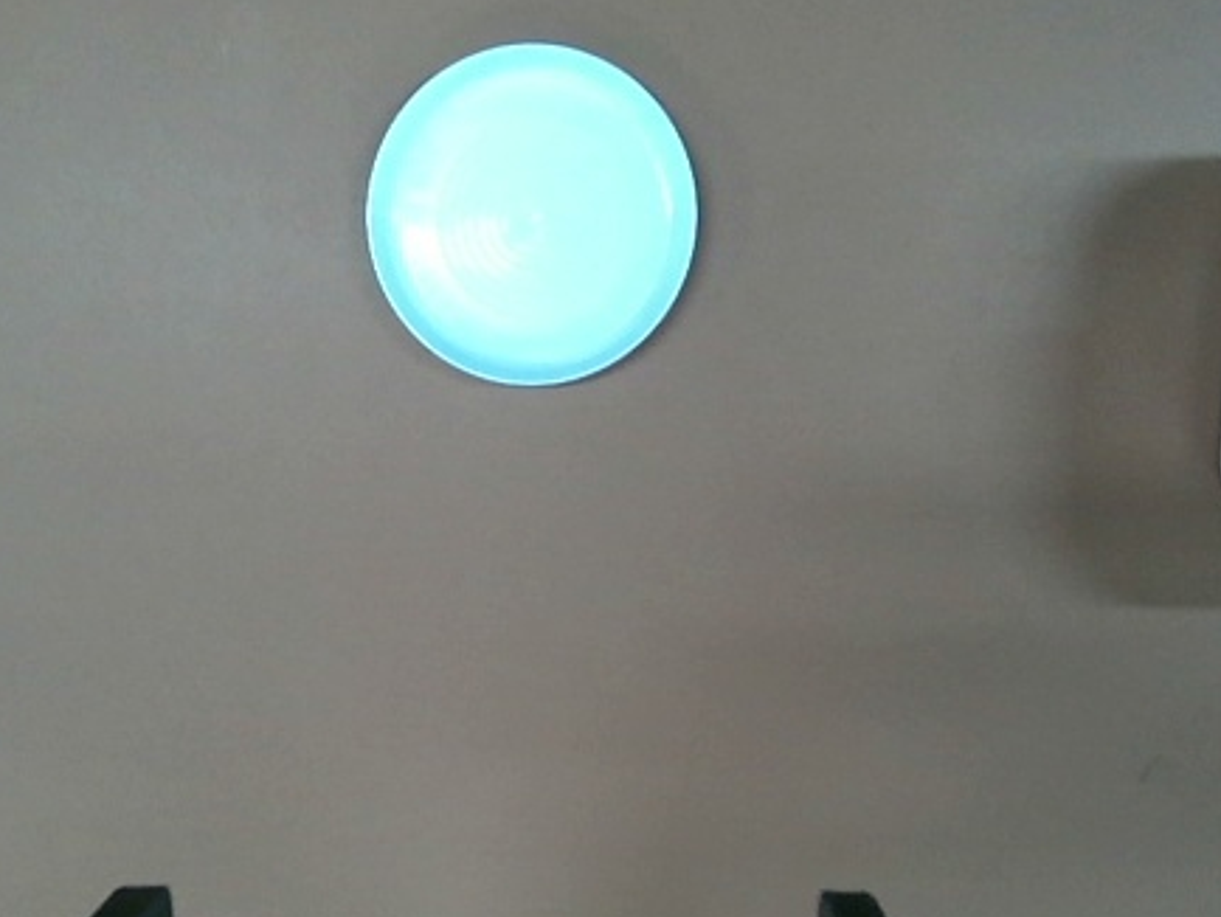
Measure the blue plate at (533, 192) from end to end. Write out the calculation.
Real span ~ 18.6 cm
Edges: (413, 95), (648, 330)
Apparent span = sqrt((648 - 413)**2 + (330 - 95)**2) = 332 px
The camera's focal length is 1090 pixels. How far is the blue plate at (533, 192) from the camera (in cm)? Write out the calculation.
Depth = focal length * real span / apparent span = 1090 * 18.6 / 332 = 61.1 cm
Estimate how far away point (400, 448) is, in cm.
65.8
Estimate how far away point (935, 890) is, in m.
0.694
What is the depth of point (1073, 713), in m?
0.668
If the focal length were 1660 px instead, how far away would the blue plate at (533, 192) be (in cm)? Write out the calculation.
Depth = focal length * real span / apparent span = 1660 * 18.6 / 332 = 93.0 cm
